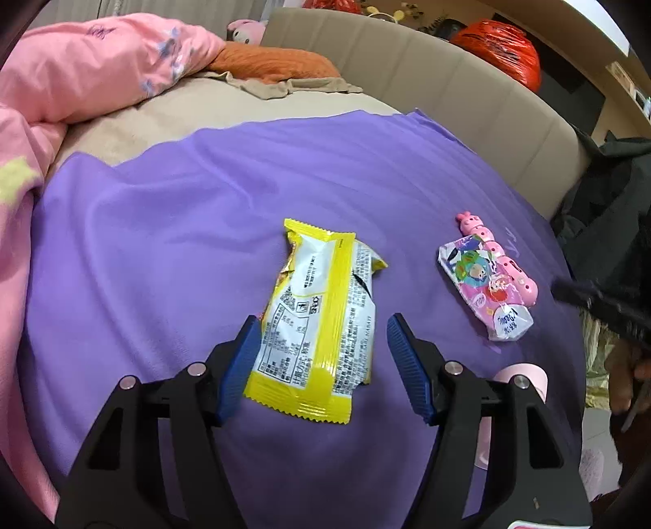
For a grab at the centre of this view, which way would the grab be too far relative to the pink cartoon wrapper @ (x=484, y=293), right or left?
Options: right | left
left
If a plate must go to the left of both the pink cartoon wrapper @ (x=484, y=293) and the yellow snack wrapper @ (x=322, y=322) in the image, which one must it go beside, the pink cartoon wrapper @ (x=484, y=293) or the yellow snack wrapper @ (x=322, y=322)?
Options: the yellow snack wrapper | the pink cartoon wrapper
the yellow snack wrapper
As a diptych made by cutting this image in two, which panel omits the part of the beige headboard @ (x=448, y=81), right or left?
Options: left | right
left
Which way should I slide the picture under the crop box to centre the beige headboard @ (x=448, y=81), right or left?
Options: left | right
left
